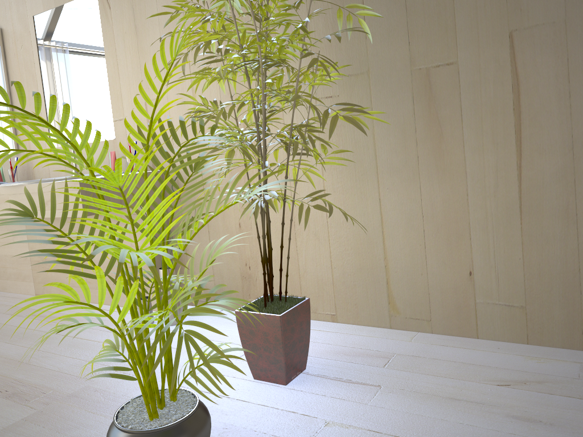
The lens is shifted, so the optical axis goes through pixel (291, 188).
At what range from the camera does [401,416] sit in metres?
1.50

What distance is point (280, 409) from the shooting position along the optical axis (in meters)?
1.61

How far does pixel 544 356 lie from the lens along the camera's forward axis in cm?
180

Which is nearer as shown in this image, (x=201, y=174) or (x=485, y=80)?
(x=201, y=174)

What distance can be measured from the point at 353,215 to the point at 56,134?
4.51 ft

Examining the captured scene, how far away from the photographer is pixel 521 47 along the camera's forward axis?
1801 millimetres

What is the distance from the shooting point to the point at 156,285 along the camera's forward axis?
1257 millimetres

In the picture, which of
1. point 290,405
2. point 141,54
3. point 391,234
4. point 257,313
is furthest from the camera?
point 141,54

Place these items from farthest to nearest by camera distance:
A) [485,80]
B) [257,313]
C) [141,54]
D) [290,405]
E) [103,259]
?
[141,54] → [485,80] → [257,313] → [290,405] → [103,259]

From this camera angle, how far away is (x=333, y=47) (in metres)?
2.19

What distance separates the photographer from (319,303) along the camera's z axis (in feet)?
7.81

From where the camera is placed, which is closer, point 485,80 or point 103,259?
point 103,259

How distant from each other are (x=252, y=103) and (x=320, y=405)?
1.02m

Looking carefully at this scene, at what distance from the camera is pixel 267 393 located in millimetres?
1726

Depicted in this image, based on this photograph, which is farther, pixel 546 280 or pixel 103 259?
pixel 546 280

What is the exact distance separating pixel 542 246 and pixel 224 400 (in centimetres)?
126

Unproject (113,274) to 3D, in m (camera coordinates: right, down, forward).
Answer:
(-1.04, 0.51, 2.95)

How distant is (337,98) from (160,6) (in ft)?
3.84

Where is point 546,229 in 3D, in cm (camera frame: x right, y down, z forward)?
(92, 15, 183)

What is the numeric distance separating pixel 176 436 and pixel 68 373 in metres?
1.11

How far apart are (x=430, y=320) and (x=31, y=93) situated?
2.92 meters

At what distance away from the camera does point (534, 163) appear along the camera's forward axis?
1824 millimetres

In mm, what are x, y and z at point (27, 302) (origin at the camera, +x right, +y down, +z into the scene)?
(-1706, 742, 3258)
